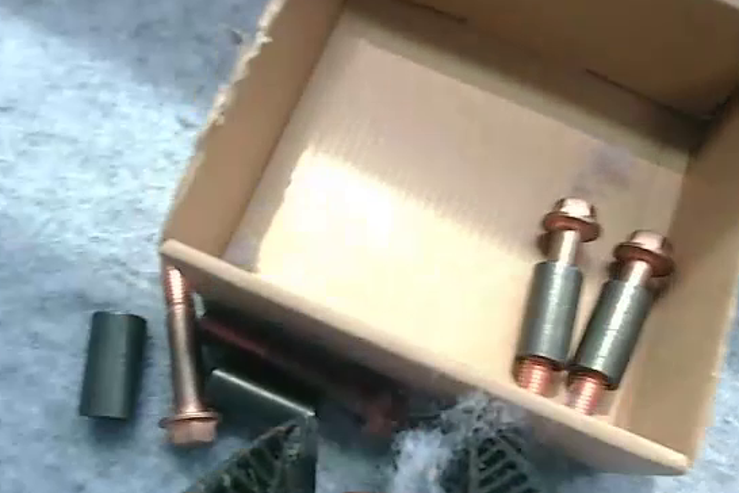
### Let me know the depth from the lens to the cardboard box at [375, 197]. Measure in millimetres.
Approximately 227 millimetres.

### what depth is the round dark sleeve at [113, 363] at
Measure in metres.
Roughly 0.193 metres from the viewpoint.

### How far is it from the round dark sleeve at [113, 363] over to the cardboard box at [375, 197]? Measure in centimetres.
About 10.8 centimetres.

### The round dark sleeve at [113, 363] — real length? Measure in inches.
I'd put the round dark sleeve at [113, 363] at 1.3 inches.

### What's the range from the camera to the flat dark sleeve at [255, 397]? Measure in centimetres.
It's roughly 19.4 centimetres from the lens.

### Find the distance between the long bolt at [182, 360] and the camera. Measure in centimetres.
Roughly 20.0 centimetres.

